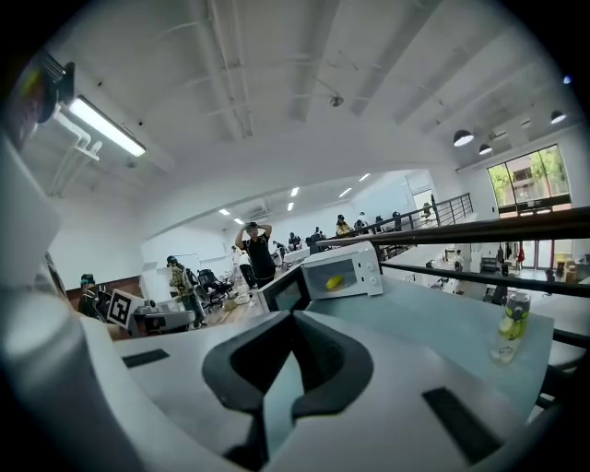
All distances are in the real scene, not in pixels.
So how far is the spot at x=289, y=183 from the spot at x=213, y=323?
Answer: Approximately 306.6 cm.
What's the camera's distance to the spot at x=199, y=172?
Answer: Approximately 211.7 cm.
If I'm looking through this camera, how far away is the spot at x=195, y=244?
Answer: Approximately 397.7 cm.
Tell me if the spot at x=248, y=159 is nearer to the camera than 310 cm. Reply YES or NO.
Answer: YES.
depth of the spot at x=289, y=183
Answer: Approximately 236.2 cm.
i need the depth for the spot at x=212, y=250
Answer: Approximately 484.9 cm.
